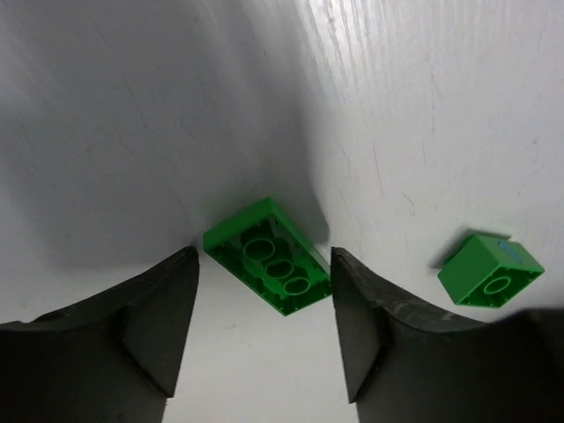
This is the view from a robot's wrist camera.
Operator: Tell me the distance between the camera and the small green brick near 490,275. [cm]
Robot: 15.7 cm
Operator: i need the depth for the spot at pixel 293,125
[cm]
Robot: 11.7 cm
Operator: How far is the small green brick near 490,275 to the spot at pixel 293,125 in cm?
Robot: 11.6 cm
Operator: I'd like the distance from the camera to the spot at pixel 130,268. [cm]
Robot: 15.0 cm
